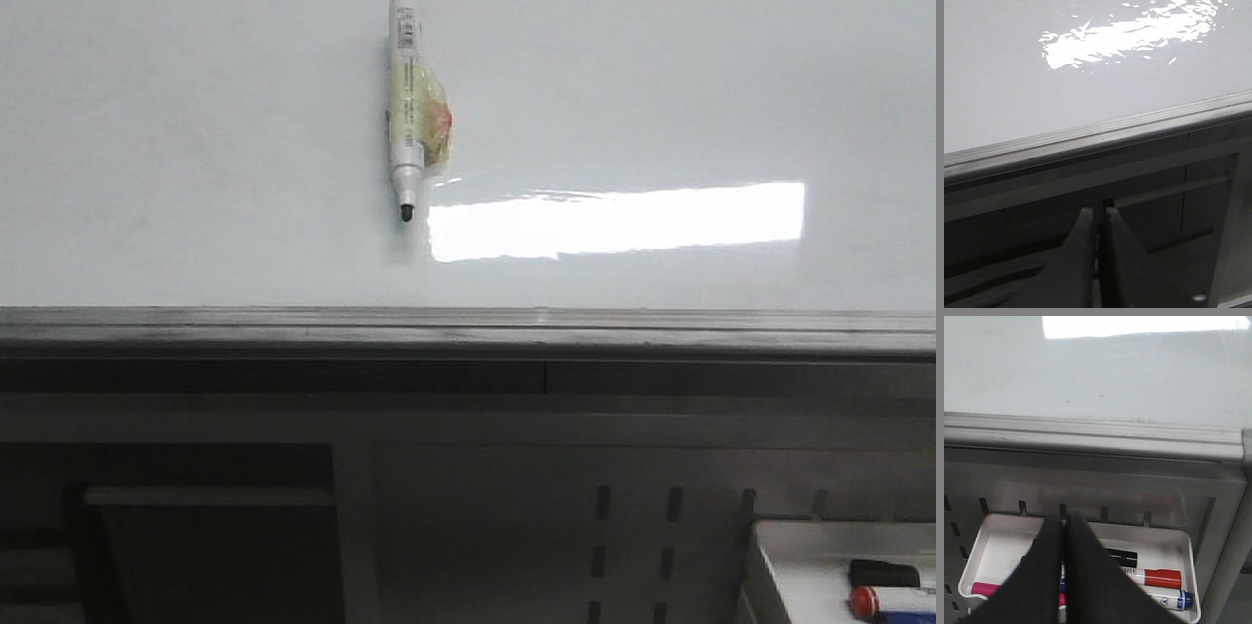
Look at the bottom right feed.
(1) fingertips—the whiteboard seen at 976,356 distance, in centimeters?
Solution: 16.9 cm
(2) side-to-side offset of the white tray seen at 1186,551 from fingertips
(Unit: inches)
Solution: 4.4 in right
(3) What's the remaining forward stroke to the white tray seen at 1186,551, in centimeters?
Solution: 17.0 cm
